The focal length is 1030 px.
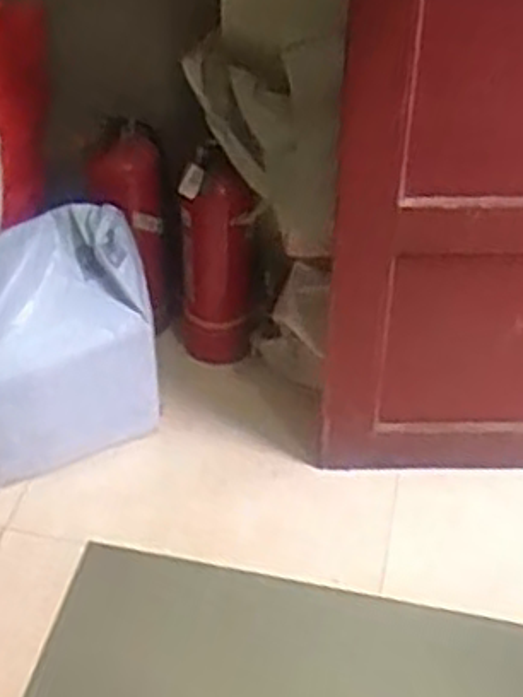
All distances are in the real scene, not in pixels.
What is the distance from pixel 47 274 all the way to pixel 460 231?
63.1 cm

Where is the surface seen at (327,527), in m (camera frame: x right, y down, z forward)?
(0.103, 0.279, 1.651)

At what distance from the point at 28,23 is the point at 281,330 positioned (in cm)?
66.1

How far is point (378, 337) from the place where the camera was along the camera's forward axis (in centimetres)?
164.6

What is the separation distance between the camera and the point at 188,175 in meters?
1.71

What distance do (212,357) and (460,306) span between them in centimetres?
53.2

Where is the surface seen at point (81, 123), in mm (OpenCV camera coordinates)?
(-307, -382, 1714)

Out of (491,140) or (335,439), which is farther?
(335,439)

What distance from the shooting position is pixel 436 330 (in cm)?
157.6

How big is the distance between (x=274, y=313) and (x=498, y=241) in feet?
1.51

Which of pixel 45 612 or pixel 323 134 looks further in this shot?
pixel 45 612

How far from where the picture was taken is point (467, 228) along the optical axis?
1.42 meters

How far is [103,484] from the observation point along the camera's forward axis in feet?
5.66

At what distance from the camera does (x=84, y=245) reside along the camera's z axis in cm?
160.6

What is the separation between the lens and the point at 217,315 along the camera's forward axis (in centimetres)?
184.1

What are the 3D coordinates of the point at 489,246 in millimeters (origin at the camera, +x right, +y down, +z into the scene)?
(318, -143, 1436)

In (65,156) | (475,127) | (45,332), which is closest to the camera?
(475,127)

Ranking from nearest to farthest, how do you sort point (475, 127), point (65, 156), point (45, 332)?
point (475, 127) → point (45, 332) → point (65, 156)

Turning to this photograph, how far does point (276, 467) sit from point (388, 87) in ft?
2.17

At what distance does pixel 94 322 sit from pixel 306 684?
1.06 meters

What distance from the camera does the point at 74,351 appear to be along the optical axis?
159.5 centimetres

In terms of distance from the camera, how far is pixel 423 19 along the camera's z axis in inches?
48.96

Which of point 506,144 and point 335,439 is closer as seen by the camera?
point 506,144
